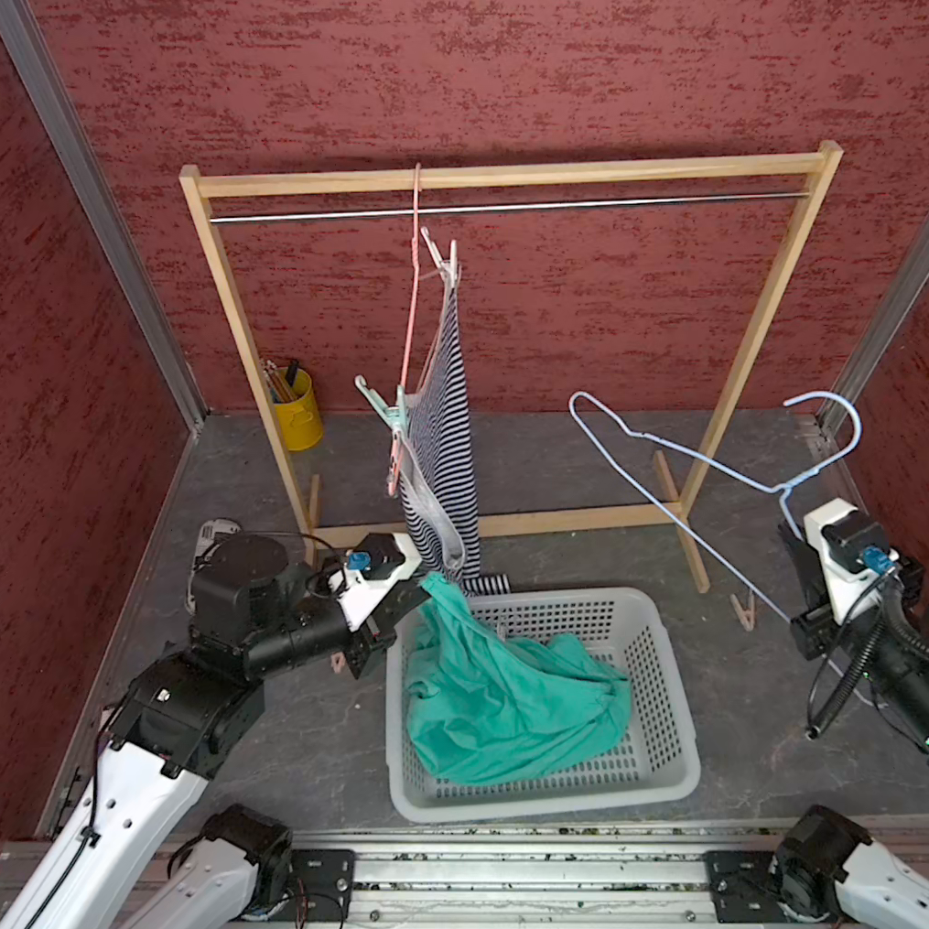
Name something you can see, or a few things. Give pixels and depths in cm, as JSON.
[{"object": "yellow pencil cup", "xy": [301, 429], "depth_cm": 112.3}, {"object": "pink wire hanger", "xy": [394, 467], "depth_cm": 59.5}, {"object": "mint clothespin lower striped", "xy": [396, 416], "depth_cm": 60.7}]
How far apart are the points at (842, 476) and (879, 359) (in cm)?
22.0
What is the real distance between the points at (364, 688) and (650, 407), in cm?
72.5
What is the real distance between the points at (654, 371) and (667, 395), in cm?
7.0
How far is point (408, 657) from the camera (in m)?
0.842
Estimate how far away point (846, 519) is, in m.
0.462
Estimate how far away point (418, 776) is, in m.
0.794
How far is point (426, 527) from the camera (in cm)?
75.6
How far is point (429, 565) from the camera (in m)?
0.795
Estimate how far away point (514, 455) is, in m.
1.174
